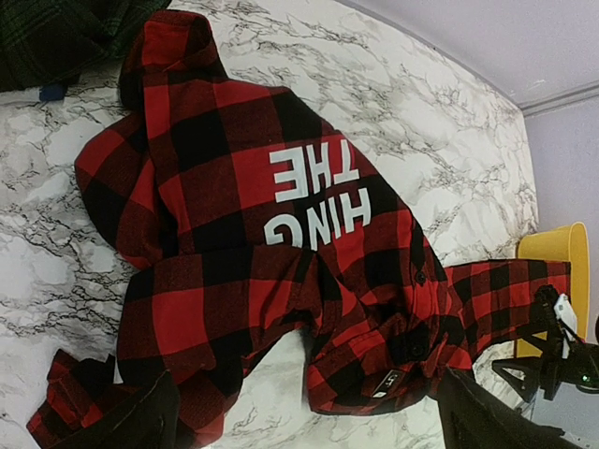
**Question:** Would you need to add to the cloth seen at (100, 32)'s x-coordinate to reach the centre's x?
**Answer:** Yes

**Question:** With the camera held level facing south, which way from centre lies the cloth seen at (100, 32), west or east?
**Answer:** East

